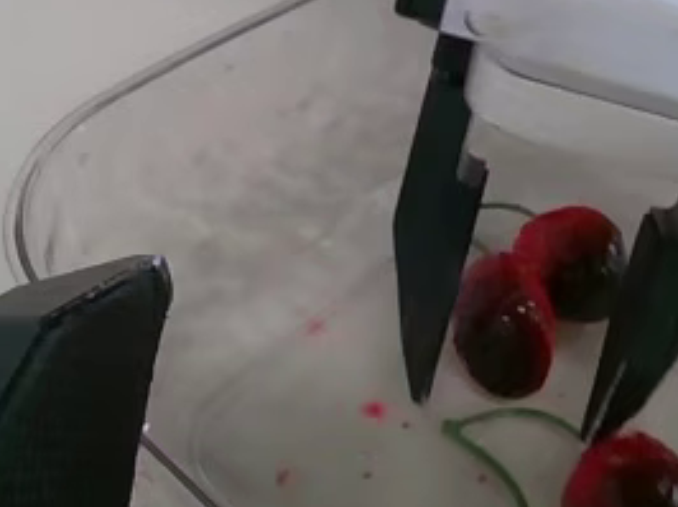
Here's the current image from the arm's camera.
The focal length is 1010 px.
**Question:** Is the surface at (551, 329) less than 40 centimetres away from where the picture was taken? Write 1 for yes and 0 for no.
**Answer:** 1

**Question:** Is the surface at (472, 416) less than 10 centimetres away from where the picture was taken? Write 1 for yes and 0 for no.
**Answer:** 0

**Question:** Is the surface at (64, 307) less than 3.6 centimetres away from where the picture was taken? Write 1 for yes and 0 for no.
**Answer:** 0

